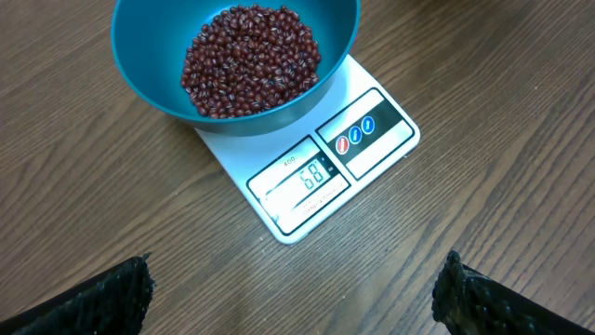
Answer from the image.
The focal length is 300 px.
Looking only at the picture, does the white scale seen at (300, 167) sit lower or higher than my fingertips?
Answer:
Higher
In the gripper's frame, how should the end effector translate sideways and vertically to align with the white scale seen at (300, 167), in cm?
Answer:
0.2 centimetres right, 3.8 centimetres down
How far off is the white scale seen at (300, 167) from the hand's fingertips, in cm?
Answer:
Approximately 15.8 centimetres
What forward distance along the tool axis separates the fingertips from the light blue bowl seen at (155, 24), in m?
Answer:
Approximately 0.190 metres
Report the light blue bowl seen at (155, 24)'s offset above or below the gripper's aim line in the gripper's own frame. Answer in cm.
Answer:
7.0 centimetres up
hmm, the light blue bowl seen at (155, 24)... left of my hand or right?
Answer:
Left
